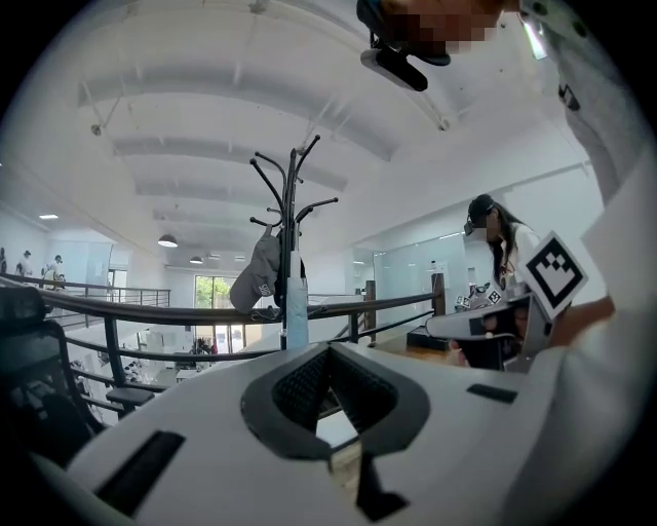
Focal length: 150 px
The black coat stand @ (293,221) has a depth from the camera of 0.55 m.
From the viewpoint of this photo, the pale blue folded umbrella @ (296,309) is 0.44 m away.
The direct distance between the black coat stand @ (293,221) and the surface at (288,132) works out to 2.86 m.
The Euclidean distance from the grey cap @ (258,276) to the pale blue folded umbrella @ (296,309) measures 0.15 m.
In terms of distance to the camera, between the surface at (448,215) and the grey cap @ (258,276) the larger belongs to the surface at (448,215).
Looking at the surface at (314,167) and the surface at (346,194), the camera sits closer to the surface at (314,167).
